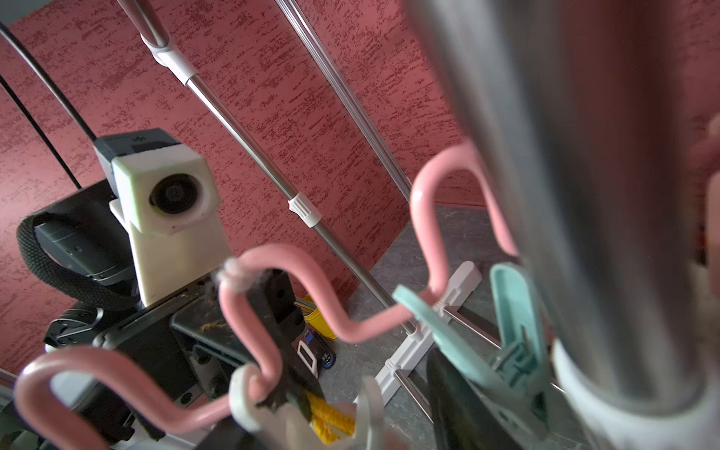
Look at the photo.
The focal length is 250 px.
1. The gripper tips — how far from the white plastic clip at [303, 208]?
1) 304 mm
2) 609 mm
1
